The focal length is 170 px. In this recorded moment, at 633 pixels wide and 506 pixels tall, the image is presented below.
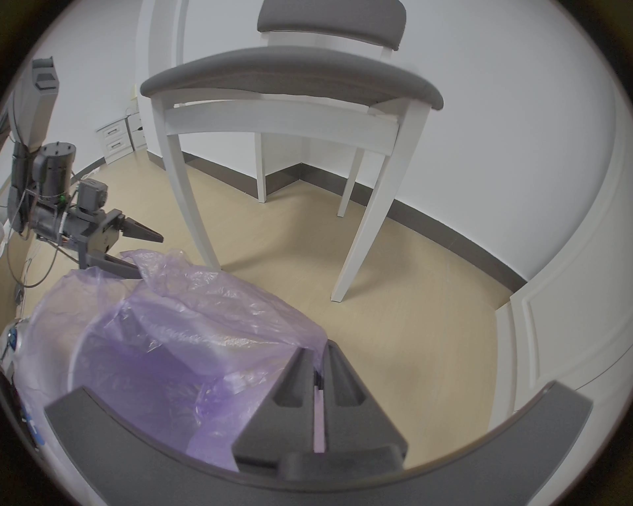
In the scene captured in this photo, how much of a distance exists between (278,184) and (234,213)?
24.5 centimetres

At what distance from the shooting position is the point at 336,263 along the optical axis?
0.510 meters

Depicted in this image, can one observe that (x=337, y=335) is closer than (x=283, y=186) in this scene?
Yes

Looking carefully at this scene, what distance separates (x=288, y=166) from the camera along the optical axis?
0.722 metres

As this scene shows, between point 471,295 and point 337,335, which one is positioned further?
point 471,295

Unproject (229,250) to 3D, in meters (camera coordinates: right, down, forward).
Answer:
(-0.265, -0.009, 0.490)

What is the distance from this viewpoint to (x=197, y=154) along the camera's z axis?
758 millimetres

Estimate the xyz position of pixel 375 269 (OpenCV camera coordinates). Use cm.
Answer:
(18.3, 5.1, 51.1)

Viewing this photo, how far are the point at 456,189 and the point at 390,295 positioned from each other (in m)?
0.477

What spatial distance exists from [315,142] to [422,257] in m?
0.670

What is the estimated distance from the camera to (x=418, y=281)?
1.651 feet

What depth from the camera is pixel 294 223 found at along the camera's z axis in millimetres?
607

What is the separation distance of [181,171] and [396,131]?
0.324 metres

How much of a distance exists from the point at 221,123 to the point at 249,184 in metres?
0.542

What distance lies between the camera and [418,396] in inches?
10.93

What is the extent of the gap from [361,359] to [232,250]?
45.9 cm

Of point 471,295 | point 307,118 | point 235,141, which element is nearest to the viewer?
point 307,118

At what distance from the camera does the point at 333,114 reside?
0.149m

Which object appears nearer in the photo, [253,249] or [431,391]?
[431,391]

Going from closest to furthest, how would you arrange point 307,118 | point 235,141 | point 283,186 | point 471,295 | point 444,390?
point 307,118
point 444,390
point 471,295
point 235,141
point 283,186

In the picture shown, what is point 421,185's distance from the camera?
22.47 inches

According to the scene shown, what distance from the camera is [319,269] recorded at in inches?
19.19

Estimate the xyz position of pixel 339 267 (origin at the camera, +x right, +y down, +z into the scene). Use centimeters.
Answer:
(7.0, 4.0, 50.3)
